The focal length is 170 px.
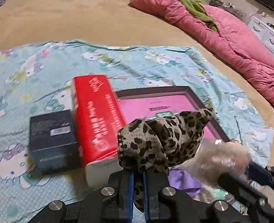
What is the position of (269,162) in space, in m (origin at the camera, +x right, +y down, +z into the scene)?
(0.395, 0.151, 0.369)

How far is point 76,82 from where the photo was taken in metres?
0.282

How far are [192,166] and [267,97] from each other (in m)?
0.745

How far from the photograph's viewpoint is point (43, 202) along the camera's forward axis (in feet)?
0.668

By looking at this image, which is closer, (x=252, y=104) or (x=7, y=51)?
(x=7, y=51)

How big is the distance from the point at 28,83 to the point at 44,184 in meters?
0.267

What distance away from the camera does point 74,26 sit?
61.9cm

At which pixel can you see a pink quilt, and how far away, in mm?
(236, 46), 755 mm

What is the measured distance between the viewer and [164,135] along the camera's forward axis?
0.097 metres

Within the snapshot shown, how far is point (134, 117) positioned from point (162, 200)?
0.286 m

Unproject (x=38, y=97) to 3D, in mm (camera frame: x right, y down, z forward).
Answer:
(-227, -32, 342)

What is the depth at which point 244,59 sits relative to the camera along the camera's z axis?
0.682 meters

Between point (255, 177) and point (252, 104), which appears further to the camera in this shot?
point (252, 104)

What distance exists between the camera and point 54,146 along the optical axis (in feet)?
0.697

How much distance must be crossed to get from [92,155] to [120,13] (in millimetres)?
931

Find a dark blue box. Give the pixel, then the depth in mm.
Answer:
(53,142), 216 mm

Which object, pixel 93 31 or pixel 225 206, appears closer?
pixel 225 206

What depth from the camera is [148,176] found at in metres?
0.090

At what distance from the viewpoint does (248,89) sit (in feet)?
2.071

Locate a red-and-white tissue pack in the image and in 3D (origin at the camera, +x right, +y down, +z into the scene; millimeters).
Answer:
[97,123], at (-55, 17, 229)
